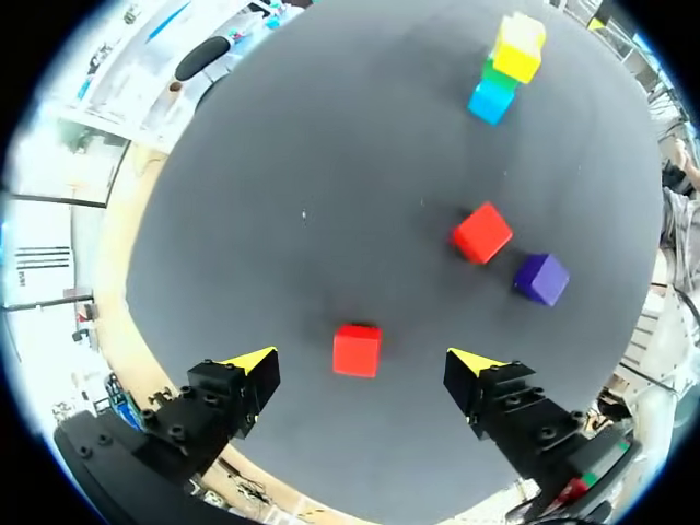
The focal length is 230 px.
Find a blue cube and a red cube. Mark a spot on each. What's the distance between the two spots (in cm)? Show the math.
Blue cube: pixel (489, 101), depth ~ 13.1 cm
Red cube: pixel (356, 343), depth ~ 15.2 cm
Difference across the image ~ 21.9 cm
Depth difference = 15.2 - 13.1 = 2.1 cm
Distance = sqrt(difference across the image**2 + depth difference**2) = sqrt(21.9**2 + 2.1**2) = 22.0 cm
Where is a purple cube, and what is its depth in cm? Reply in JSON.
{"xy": [540, 278], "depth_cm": 12.7}
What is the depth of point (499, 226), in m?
0.13
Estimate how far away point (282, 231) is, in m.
0.19
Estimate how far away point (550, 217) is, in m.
0.15
